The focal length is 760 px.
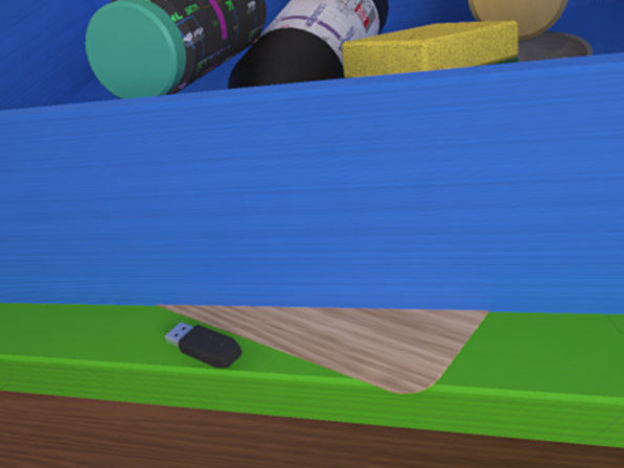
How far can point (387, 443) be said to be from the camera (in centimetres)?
126.8

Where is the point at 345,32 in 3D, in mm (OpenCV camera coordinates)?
(24, -145, 553)

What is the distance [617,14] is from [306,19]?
0.263 metres

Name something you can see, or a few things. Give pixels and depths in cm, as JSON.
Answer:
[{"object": "sponge", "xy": [432, 48], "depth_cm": 41.9}, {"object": "plug", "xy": [205, 345], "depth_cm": 37.3}, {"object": "jar", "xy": [170, 37], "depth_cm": 42.0}]

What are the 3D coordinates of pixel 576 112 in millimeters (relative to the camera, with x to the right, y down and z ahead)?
(101, -47, 293)

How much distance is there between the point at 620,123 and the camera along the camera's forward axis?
0.954ft

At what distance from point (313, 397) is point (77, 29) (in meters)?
0.534

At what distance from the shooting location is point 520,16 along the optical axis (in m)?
0.516

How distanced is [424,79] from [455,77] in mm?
12

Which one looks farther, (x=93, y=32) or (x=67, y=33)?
(x=67, y=33)

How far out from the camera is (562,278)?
33.9 centimetres

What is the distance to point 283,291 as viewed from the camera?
0.392 meters

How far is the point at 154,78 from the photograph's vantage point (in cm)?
43.3

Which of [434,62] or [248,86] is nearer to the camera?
[434,62]

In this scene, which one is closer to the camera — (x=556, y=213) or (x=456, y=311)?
(x=556, y=213)

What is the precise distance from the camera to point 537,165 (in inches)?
12.23

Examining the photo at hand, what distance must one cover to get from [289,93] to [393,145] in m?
0.049

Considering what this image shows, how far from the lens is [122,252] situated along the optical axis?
408 mm
